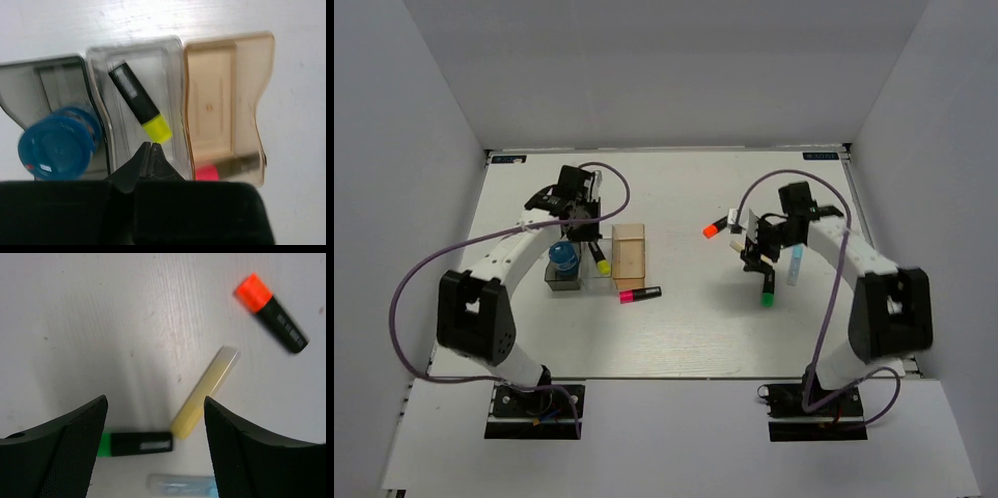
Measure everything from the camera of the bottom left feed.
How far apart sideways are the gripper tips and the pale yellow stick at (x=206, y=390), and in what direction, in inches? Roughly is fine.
right: 2
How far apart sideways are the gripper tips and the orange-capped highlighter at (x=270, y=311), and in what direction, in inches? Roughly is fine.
right: 5
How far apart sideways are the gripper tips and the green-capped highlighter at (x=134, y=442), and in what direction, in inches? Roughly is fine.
left: 1
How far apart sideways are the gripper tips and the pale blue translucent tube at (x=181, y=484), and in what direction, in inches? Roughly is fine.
right: 1
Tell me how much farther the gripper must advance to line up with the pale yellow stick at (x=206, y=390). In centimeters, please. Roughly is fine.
5
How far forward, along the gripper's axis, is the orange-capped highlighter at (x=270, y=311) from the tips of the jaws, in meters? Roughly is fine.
0.11
